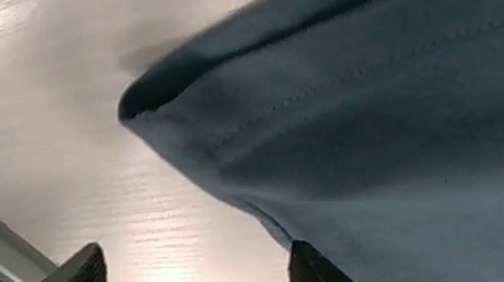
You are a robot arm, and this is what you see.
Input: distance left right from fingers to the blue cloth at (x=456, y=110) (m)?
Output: 0.057 m right
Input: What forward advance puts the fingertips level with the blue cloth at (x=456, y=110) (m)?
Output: approx. 0.008 m
